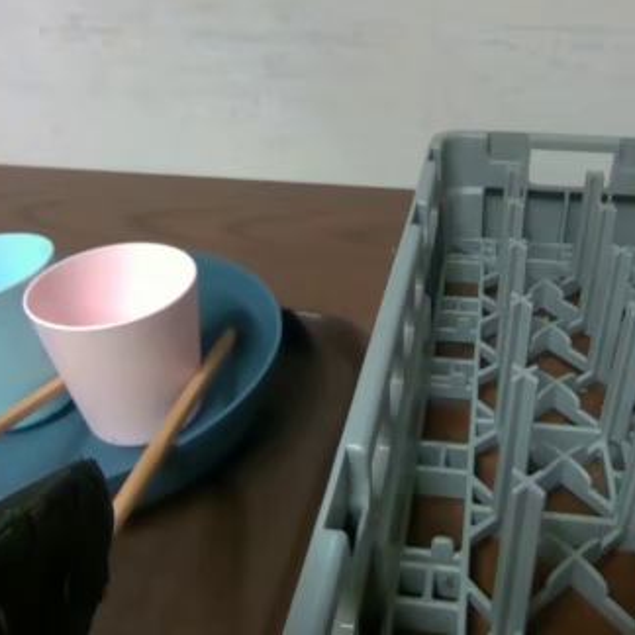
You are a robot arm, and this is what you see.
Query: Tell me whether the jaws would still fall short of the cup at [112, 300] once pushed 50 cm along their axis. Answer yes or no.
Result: no
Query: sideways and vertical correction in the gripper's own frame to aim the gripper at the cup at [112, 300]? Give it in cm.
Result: left: 15.3 / down: 7.3
